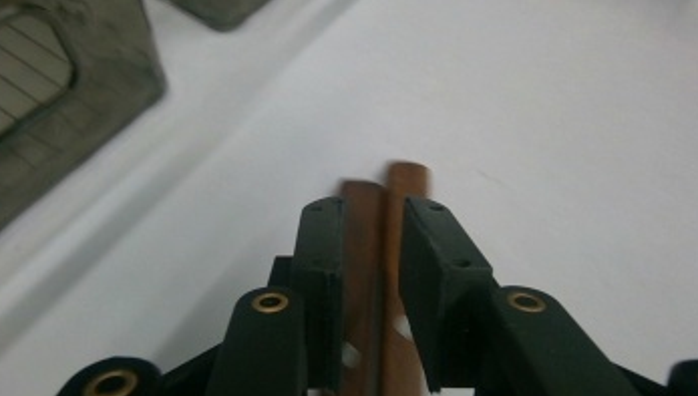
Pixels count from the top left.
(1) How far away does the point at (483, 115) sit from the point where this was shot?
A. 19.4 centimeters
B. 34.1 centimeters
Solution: A
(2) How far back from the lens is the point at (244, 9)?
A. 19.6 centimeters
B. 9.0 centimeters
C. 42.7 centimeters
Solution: A
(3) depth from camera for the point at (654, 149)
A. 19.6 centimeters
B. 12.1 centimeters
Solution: A
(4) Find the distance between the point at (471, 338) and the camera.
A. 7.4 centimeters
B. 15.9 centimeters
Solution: A
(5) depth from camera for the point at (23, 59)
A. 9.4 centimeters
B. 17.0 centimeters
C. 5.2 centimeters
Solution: B
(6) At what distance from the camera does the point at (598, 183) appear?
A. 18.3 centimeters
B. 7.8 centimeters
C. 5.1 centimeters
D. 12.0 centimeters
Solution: A
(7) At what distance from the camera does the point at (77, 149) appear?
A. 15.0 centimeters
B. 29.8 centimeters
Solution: A
